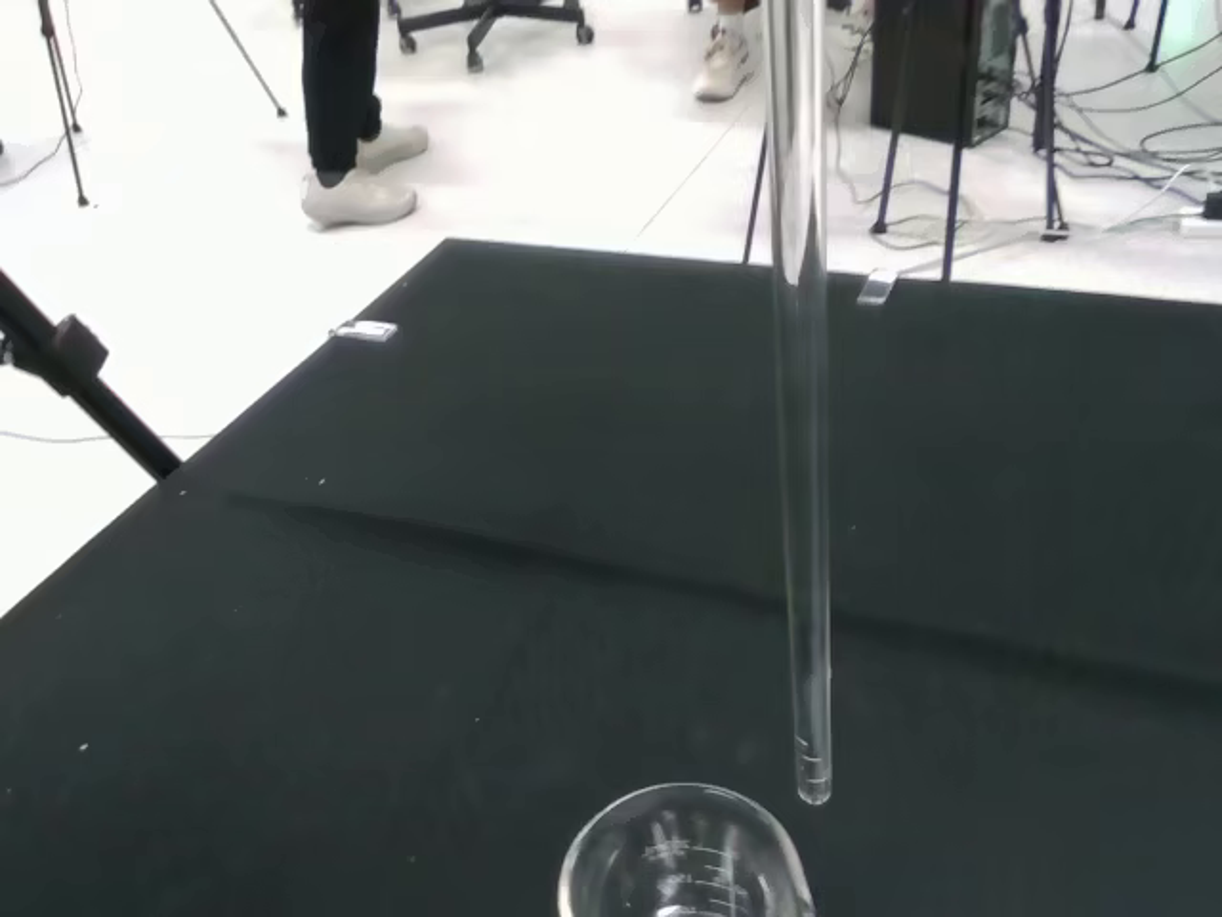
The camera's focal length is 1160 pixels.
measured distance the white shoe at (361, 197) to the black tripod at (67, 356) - 215.6 centimeters
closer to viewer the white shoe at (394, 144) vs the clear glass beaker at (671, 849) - The clear glass beaker
